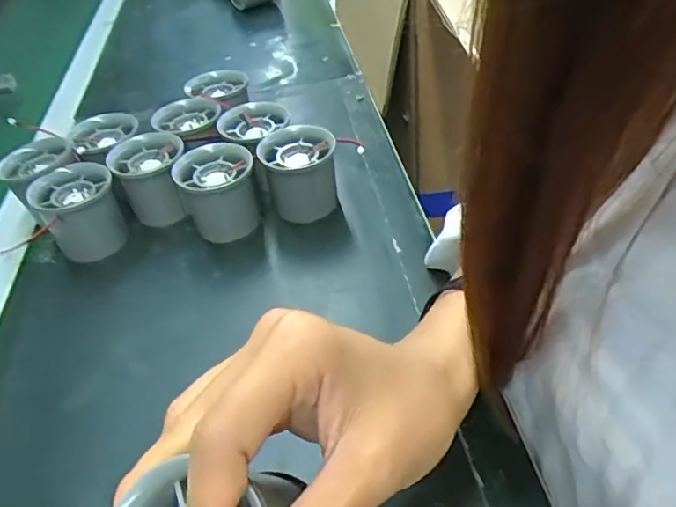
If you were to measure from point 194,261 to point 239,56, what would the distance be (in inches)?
14.63

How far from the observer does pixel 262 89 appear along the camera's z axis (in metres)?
0.597

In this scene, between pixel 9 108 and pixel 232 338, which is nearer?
pixel 232 338

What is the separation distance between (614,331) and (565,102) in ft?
0.223

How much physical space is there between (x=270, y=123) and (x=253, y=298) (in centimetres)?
15.1

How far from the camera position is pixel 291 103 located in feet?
1.807

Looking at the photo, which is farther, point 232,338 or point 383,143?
point 383,143

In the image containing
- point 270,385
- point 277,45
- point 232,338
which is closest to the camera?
point 270,385

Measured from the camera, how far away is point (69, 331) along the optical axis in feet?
1.165

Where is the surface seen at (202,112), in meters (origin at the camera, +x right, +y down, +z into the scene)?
(-0.113, -0.118, 0.460)

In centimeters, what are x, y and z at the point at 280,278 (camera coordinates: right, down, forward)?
(-4.0, 1.7, 37.8)

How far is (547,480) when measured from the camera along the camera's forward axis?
252 millimetres

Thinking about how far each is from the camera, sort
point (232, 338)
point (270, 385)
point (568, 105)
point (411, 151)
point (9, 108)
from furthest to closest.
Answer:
point (9, 108), point (411, 151), point (232, 338), point (270, 385), point (568, 105)

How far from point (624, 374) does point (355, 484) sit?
0.083 meters

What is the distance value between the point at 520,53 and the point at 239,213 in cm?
33.3

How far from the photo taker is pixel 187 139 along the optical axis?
0.424 meters

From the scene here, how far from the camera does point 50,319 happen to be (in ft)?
1.202

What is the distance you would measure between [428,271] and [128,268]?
0.213 m

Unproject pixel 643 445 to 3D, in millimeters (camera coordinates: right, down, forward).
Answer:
(83, 52, 149)

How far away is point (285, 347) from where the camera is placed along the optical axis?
0.167 metres

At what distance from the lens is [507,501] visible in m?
0.251

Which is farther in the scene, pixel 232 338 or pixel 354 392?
pixel 232 338

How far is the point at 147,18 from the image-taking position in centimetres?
79.7
